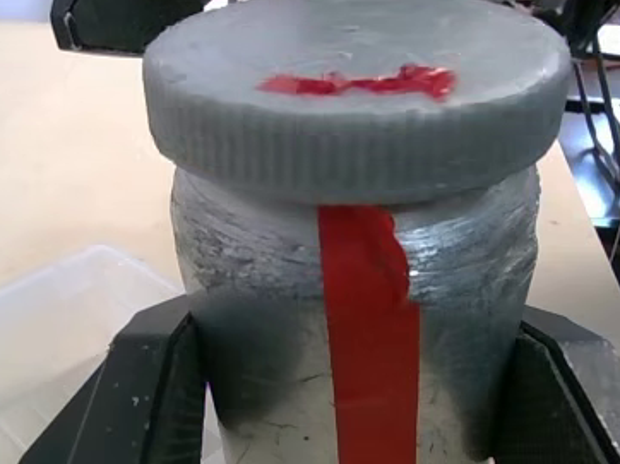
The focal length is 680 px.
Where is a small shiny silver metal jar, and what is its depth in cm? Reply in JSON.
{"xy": [259, 156], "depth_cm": 6.3}
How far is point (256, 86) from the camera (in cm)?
6.6
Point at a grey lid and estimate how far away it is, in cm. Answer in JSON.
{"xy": [351, 148], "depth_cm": 6.1}
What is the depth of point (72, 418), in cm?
7.0
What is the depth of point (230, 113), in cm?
6.3
